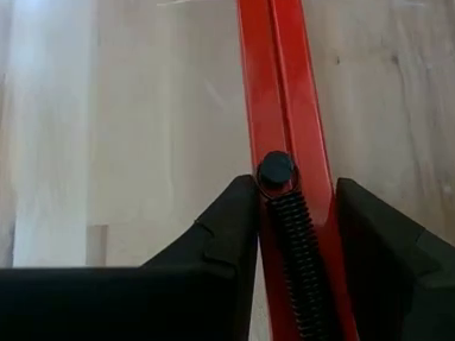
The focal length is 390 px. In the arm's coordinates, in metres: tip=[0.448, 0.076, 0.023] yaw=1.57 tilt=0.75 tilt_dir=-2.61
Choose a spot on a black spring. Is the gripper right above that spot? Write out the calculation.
Black spring: pixel (297, 259)
Going straight down, the gripper lands at: (300, 198)
Gap right in the image ≈ 0.006 m
Gap up in the image ≈ -0.016 m
Image right, in the arm's axes = (cos(yaw), sin(yaw)) = (cos(1.57), sin(1.57)) = (0.001, 1.000)
Image up, in the arm's axes = (-sin(yaw), cos(yaw)) = (-1.000, 0.001)
Move = gap right × image right + gap up × image up = 0.006 × (0.001, 1.000) + (-0.016) × (-1.000, 0.001) = (0.016, 0.006) m
Target = tip + move = (0.448, 0.076) + (0.016, 0.006) = (0.464, 0.082) m
Length of the move = √(0.016² + 0.006²) = 0.017 m
Lined up (within 0.02 m)? 0.017 < 0.02, so yes
